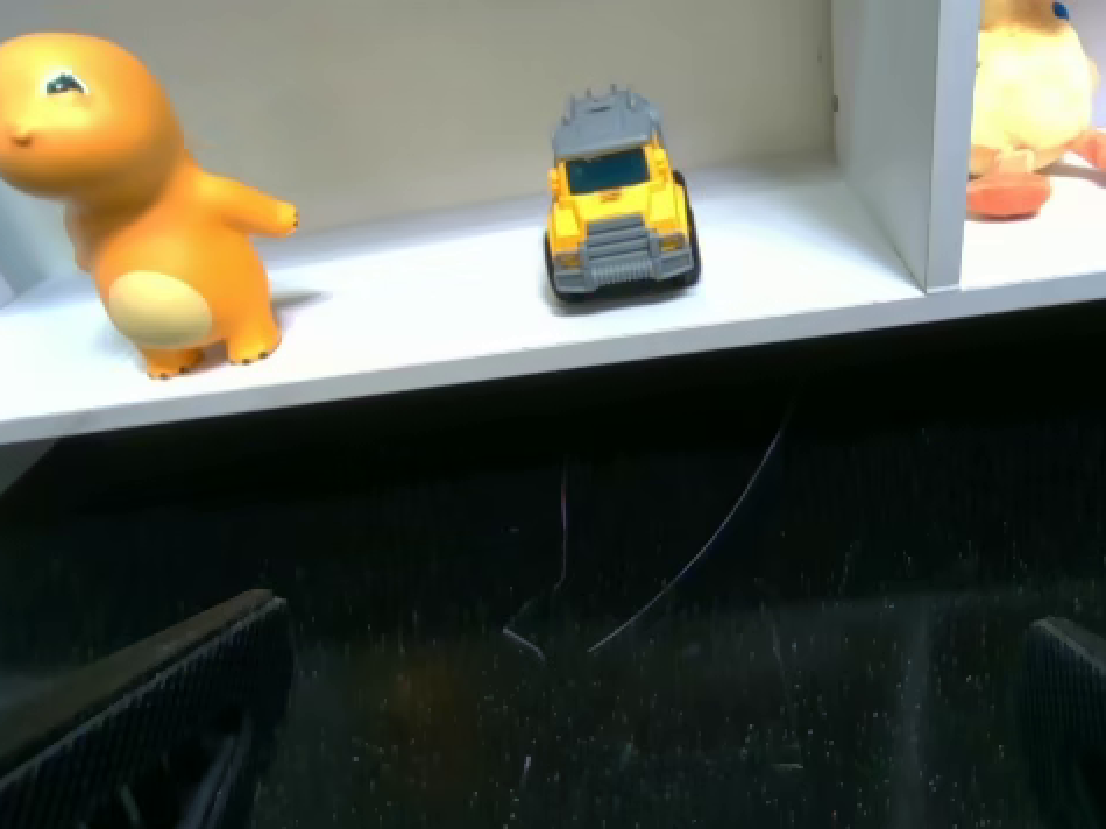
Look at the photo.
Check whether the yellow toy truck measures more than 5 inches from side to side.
No
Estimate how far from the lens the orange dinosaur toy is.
About 11.6 inches
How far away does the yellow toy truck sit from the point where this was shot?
About 12.1 inches
